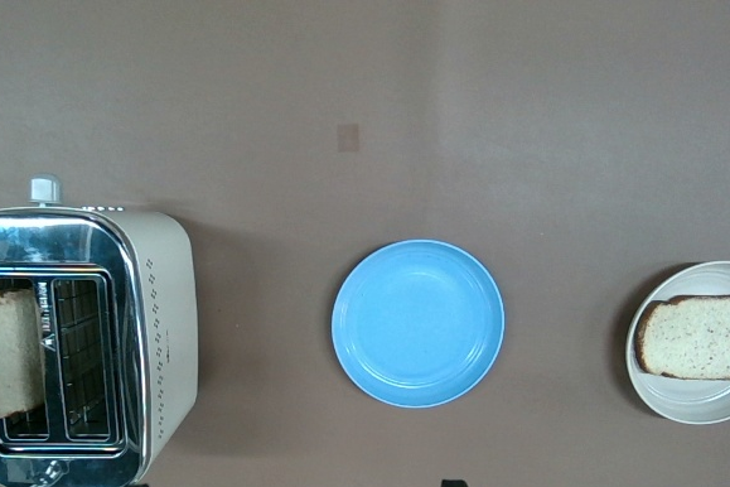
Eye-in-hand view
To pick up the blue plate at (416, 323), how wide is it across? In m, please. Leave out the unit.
0.199
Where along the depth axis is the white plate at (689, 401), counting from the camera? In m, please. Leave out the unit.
0.593
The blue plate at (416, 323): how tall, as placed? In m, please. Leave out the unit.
0.018
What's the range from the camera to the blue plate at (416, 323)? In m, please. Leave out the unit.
0.577
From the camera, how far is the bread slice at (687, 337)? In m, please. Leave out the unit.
0.572
